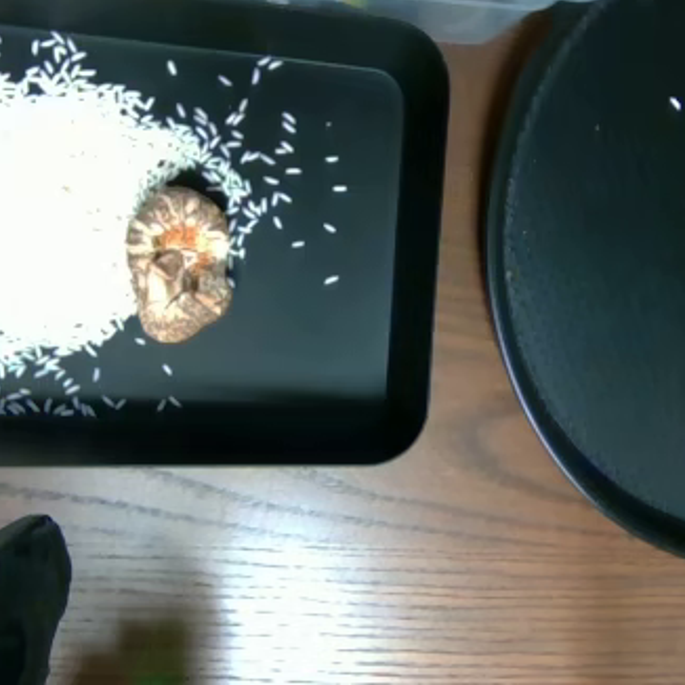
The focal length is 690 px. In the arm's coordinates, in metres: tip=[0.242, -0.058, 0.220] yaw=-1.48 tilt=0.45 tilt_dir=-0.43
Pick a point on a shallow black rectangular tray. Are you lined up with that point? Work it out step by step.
Shallow black rectangular tray: pixel (303, 377)
Where the gripper would land: (274, 345)
Gap right in the image ~ 0.014 m
Gap up in the image ~ -0.015 m
Image right, in the arm's axes = (cos(yaw), sin(yaw)) = (cos(-1.48), sin(-1.48)) = (0.091, -0.996)
Image up, in the arm's axes = (-sin(yaw), cos(yaw)) = (0.996, 0.091)
Move = gap right * image right + gap up * image up = 0.014 * (0.091, -0.996) + (-0.015) * (0.996, 0.091) = (-0.014, -0.015) m
New position = tip + move = (0.242, -0.058) + (-0.014, -0.015) = (0.228, -0.073) m
Distance to move = sqrt((-0.014)**2 + (-0.015)**2) = 0.021 m
Lined up (within 0.02 m)? 0.021 >= 0.02, so no
